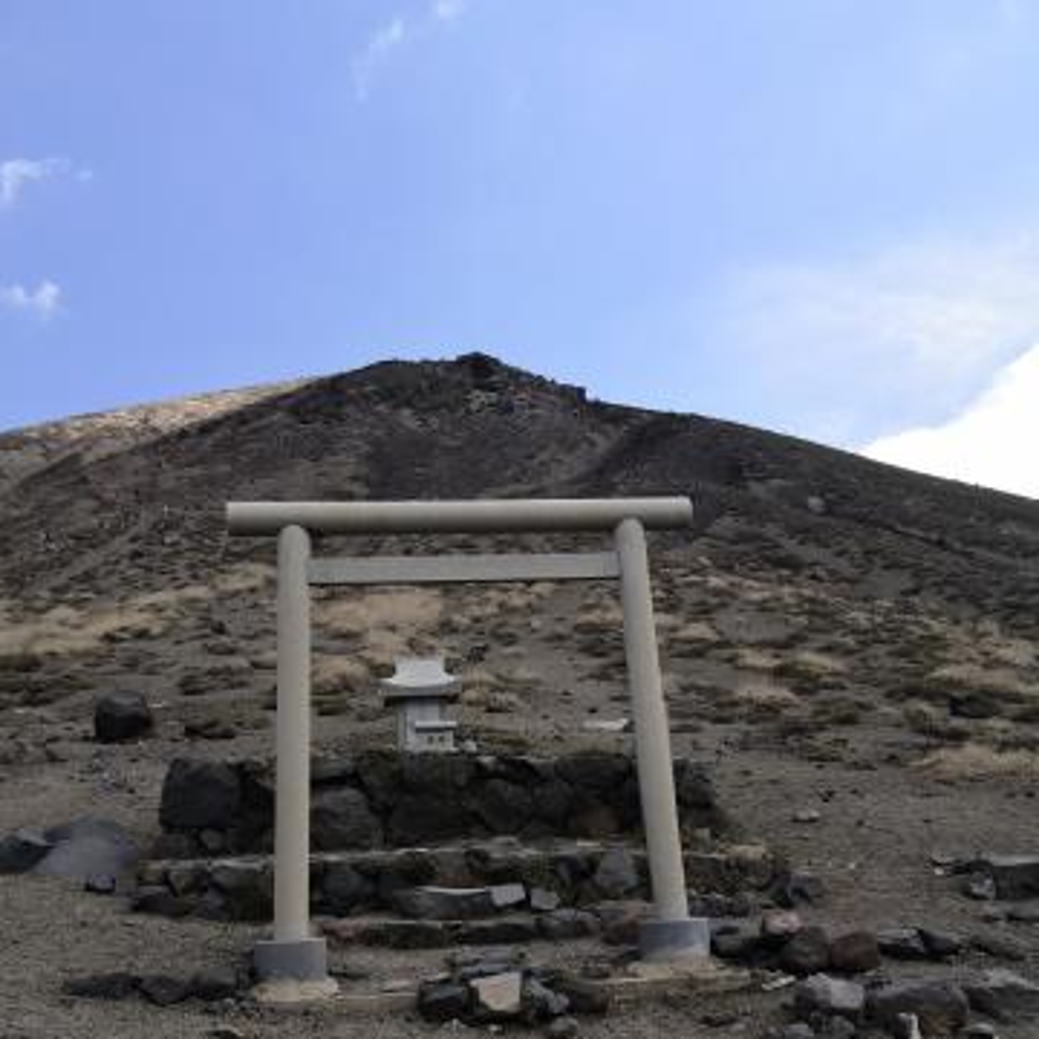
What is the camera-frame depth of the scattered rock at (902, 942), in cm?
846.9
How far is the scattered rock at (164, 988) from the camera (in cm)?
792.2
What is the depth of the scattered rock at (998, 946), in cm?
880.5
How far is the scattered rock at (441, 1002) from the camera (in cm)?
746.1
